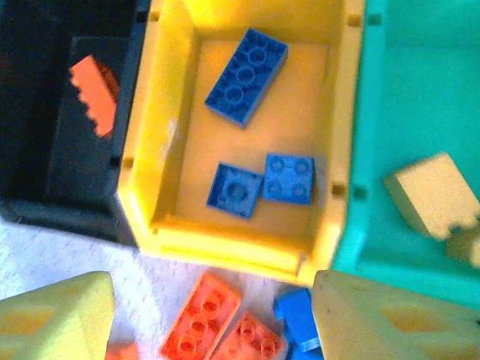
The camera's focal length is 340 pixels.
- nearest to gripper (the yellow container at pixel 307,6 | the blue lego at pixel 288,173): The blue lego
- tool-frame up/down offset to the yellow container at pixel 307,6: Up 6.8 centimeters
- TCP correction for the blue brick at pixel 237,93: Right 1.9 centimeters and up 1.0 centimeters
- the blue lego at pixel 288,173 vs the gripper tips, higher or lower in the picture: Higher
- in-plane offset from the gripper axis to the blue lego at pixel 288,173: Right 5.2 centimeters and down 3.3 centimeters
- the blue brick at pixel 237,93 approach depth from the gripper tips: 17.1 centimeters
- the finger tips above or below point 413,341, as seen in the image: Above
